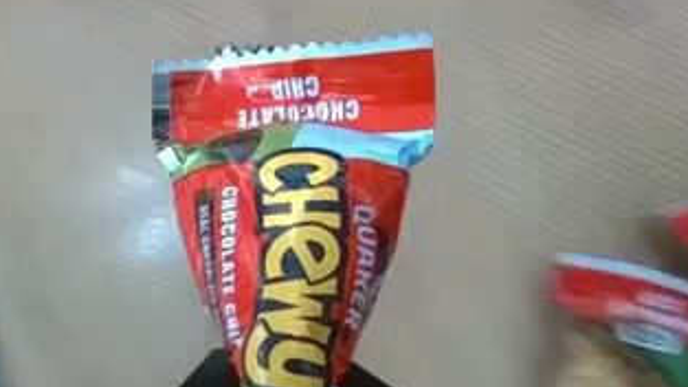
lens-to-red-wrapped granola bar @ (293, 262) distance = 8.6 cm.
lens-to-spot at pixel (278, 363) distance = 8.2 cm.
lens-to-spot at pixel (535, 102) distance = 20.4 cm.
lens-to-spot at pixel (524, 82) distance = 20.5 cm.
